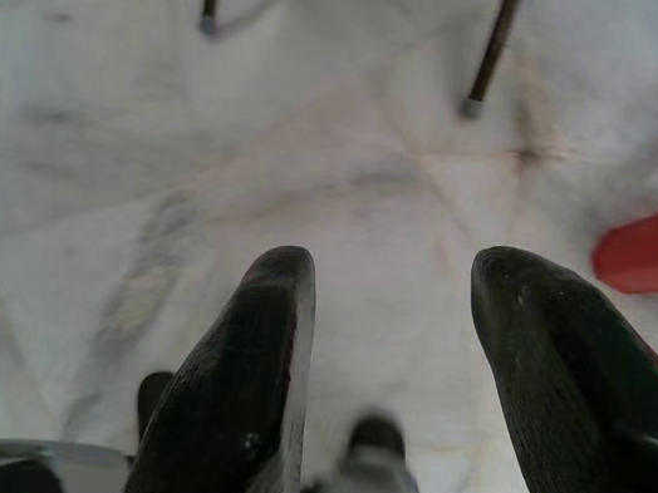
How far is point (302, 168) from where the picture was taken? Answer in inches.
28.0 in.
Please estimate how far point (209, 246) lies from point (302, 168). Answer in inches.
6.7 in.
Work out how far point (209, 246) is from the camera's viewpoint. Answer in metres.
0.702 m.
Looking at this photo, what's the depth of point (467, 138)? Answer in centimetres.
68.7 cm.
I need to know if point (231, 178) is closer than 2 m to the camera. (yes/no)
Yes.
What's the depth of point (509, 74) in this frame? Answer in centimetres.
69.4 cm.
